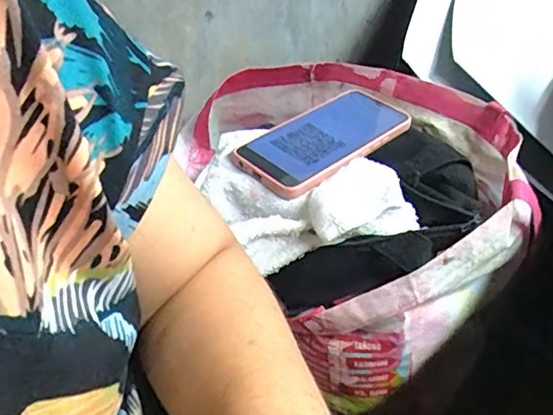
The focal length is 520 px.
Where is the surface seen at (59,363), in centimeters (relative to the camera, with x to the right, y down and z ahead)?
(-8.4, 6.0, 20.6)

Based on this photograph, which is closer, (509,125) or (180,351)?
(180,351)

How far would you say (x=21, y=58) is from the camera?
0.627 feet

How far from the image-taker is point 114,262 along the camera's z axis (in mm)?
233

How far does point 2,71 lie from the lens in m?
0.19

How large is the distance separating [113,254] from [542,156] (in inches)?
29.05

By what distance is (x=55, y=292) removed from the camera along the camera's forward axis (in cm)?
21.6

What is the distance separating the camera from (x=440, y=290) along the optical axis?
15.12 inches

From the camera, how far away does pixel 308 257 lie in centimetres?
40.4

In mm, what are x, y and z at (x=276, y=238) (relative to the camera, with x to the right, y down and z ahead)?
(0, 24, 408)

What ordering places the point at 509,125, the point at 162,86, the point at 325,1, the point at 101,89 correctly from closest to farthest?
1. the point at 101,89
2. the point at 162,86
3. the point at 509,125
4. the point at 325,1

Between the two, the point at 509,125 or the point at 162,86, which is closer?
the point at 162,86

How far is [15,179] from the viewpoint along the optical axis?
201mm

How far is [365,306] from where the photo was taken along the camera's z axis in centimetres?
37.1

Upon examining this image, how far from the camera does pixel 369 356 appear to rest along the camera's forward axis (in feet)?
1.30

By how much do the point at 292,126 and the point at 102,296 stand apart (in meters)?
0.28

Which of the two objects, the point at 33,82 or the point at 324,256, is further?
the point at 324,256

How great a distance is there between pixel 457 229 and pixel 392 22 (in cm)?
68.3

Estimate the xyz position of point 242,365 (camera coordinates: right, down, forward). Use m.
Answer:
(-0.015, 0.071, 0.238)

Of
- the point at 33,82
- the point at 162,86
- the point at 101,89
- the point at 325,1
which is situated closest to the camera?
the point at 33,82

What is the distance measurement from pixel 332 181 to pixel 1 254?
28.4cm

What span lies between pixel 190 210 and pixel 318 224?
12.5 cm

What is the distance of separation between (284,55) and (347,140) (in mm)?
364
